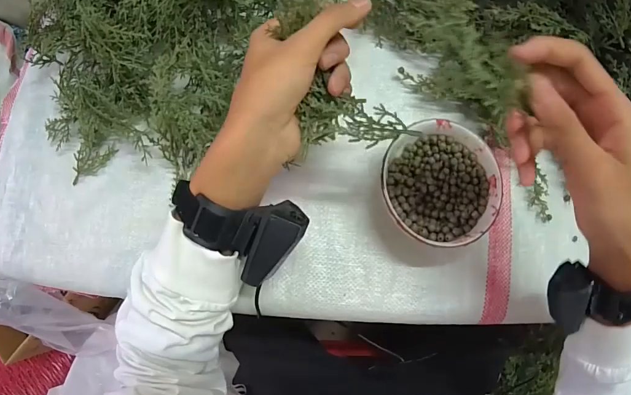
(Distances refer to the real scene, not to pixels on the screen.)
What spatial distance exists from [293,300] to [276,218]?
0.108 m

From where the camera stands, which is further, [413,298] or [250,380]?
[250,380]

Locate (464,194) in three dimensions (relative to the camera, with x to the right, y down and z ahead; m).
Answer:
(0.136, -0.005, 0.329)

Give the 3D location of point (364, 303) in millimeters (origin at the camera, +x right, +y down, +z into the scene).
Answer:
(45, 98, 342)

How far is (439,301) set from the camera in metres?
0.344

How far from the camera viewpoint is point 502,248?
0.355 m

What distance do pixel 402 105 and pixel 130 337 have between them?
0.348 meters

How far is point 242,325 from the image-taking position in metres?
0.572

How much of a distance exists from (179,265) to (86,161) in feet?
0.620

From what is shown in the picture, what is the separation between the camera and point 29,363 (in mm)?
800

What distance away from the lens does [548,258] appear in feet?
1.164

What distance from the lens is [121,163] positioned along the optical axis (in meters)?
0.358

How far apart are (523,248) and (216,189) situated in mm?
309

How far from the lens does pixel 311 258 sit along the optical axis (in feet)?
1.135

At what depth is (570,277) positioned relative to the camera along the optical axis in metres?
0.218

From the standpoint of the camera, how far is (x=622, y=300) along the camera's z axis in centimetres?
20.1

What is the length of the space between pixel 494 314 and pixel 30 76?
62.6cm

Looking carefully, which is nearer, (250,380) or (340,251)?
(340,251)

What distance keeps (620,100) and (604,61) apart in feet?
0.628

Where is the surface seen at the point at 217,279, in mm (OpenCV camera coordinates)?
(-76, 62, 278)
